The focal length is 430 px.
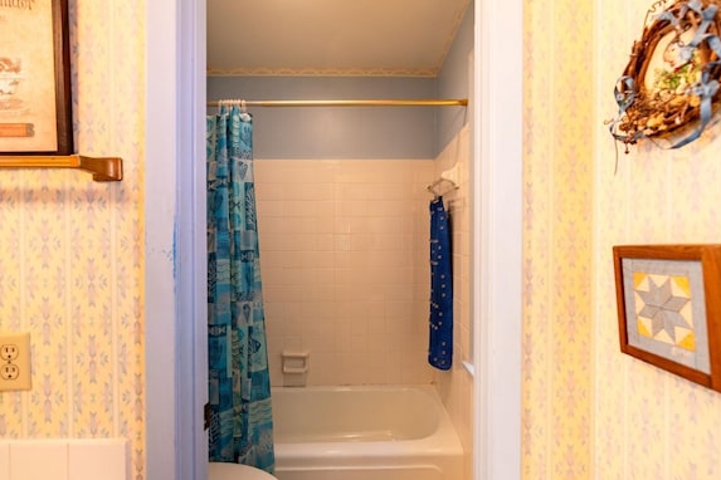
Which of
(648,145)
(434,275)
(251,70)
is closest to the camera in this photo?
(648,145)

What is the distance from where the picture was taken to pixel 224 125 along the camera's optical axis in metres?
1.96

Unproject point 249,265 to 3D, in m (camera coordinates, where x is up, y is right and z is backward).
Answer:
(-0.12, -0.51, -1.99)

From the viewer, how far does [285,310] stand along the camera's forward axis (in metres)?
2.80

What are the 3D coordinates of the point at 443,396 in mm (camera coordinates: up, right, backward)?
(-894, 476, -2432)

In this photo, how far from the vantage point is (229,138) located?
1972mm

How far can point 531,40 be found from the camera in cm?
91

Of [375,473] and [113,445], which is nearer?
[113,445]

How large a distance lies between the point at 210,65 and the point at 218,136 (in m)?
0.98

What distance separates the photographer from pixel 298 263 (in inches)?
110

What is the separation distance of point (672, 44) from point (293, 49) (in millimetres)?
2176

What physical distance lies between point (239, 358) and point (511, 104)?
160 cm

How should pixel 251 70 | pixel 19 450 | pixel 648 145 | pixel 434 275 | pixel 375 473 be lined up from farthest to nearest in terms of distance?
1. pixel 251 70
2. pixel 434 275
3. pixel 375 473
4. pixel 19 450
5. pixel 648 145

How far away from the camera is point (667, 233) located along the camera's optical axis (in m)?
0.62

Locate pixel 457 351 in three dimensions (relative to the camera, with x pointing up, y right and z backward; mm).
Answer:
(-561, 490, -2144)

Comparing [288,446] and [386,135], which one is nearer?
[288,446]

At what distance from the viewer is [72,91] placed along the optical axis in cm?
90

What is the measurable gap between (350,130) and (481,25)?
1886mm

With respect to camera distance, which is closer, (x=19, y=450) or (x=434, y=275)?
(x=19, y=450)

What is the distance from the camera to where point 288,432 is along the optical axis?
8.94ft

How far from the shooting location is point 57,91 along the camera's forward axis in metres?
0.87

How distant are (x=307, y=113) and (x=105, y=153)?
6.53 feet

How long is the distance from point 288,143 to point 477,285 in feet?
6.85
